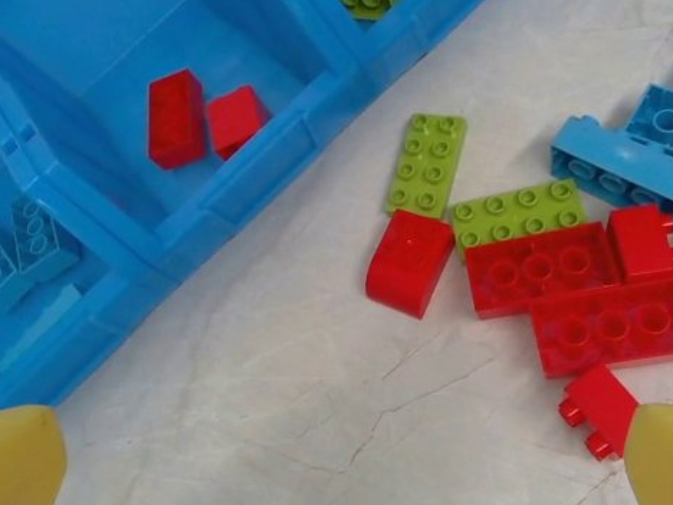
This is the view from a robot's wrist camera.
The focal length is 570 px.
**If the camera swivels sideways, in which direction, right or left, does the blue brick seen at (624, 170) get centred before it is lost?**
Right

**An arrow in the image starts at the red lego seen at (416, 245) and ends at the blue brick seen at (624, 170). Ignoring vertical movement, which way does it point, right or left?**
Right

